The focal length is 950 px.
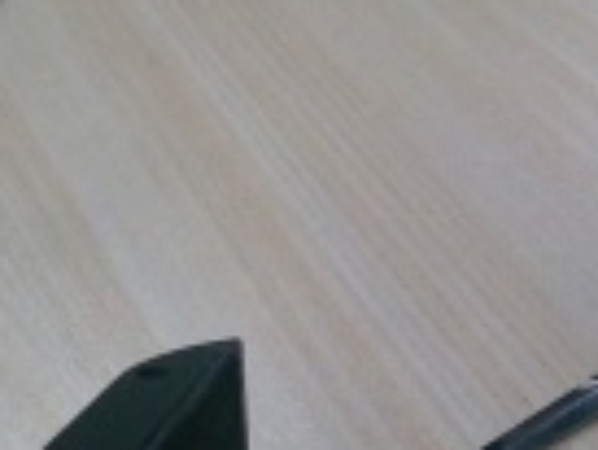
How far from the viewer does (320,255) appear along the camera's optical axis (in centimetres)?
17.2

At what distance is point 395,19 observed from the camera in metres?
0.201

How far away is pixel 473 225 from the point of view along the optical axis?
16.7 centimetres

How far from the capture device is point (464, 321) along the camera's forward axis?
15.6 cm

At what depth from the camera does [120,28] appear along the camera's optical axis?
0.725ft

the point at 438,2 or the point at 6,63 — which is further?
the point at 6,63

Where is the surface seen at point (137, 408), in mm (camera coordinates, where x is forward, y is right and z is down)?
(82, -13, 15)

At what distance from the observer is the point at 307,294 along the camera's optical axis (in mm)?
168

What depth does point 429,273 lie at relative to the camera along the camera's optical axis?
16.4cm

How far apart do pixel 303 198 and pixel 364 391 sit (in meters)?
0.042

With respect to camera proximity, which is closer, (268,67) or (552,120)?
(552,120)

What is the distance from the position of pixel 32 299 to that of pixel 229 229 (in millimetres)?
38

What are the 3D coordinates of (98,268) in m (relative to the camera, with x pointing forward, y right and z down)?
(0.184, -0.036, 0.009)

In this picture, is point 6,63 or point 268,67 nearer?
point 268,67

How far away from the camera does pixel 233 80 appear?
20.3 cm

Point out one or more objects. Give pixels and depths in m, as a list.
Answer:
- smooth pale wood-grain table (477, 67): 0.187 m

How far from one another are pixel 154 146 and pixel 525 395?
9.2 cm

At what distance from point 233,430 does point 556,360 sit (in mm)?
72
